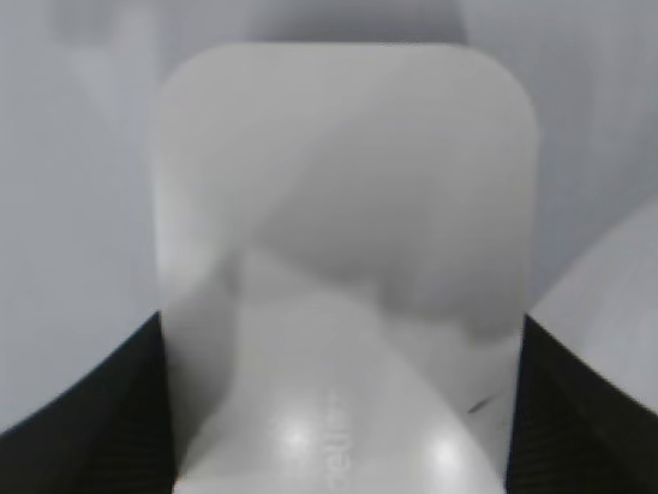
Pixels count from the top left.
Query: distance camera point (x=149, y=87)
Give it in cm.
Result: 12.1 cm
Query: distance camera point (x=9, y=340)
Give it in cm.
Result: 14.5 cm
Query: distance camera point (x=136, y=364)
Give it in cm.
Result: 9.5 cm
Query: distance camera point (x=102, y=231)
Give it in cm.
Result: 13.3 cm
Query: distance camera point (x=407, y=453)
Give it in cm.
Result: 10.5 cm
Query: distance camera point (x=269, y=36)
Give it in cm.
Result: 11.7 cm
